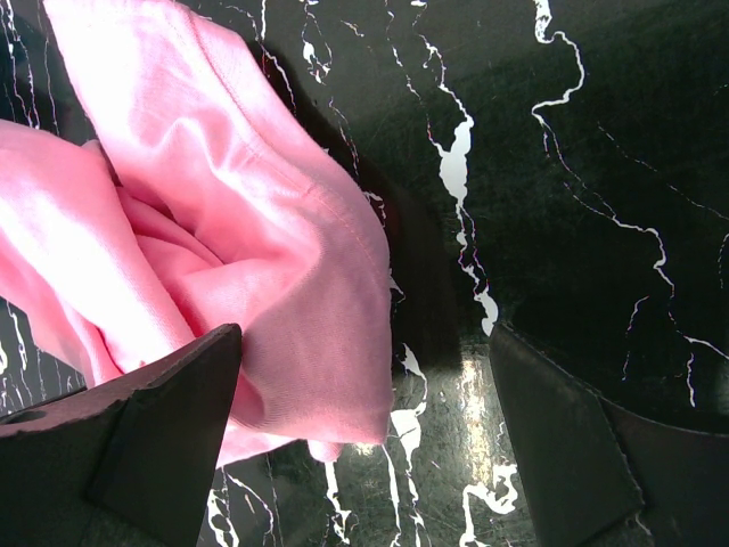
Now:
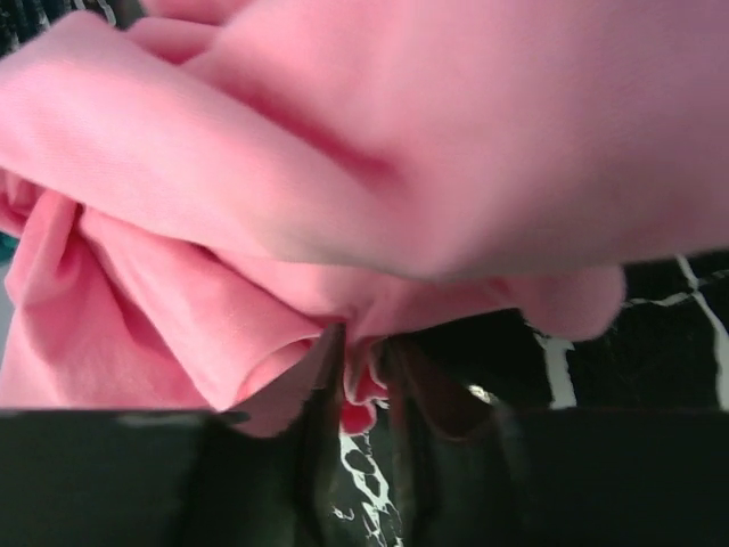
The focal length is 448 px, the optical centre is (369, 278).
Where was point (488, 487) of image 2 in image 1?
on the gripper
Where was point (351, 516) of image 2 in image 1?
out of view
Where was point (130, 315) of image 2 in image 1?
hidden
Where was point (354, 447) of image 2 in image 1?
[218, 512]
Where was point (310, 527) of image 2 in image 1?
on the gripper
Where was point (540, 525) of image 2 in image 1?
on the gripper
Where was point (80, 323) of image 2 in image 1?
hidden
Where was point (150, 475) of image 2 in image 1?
on the gripper
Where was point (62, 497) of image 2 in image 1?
on the gripper
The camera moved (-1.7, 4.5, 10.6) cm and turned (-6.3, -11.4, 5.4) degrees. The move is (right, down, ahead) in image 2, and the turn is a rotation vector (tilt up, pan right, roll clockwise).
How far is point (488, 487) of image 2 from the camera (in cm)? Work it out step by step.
Match in image 1: it moves with the camera, so can't triangulate
Estimated depth ≈ 4.3 cm
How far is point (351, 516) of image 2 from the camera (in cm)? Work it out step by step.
Match in image 1: out of view, so can't triangulate
Estimated depth ≈ 20.6 cm
